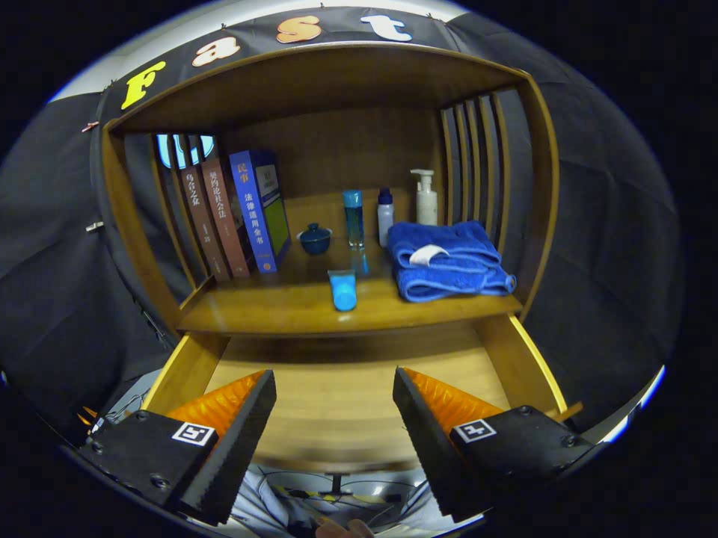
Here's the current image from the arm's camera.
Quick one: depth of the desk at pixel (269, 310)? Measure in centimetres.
33.5
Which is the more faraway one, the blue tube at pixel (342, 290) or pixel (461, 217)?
pixel (461, 217)
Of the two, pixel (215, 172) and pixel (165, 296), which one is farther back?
pixel (215, 172)
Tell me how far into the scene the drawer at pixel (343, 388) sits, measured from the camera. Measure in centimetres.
31.9
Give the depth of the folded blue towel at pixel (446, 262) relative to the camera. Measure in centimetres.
32.6
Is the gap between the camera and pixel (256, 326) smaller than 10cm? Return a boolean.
false
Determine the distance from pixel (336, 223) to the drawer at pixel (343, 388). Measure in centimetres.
42.3
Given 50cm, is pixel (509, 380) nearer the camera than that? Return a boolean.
true
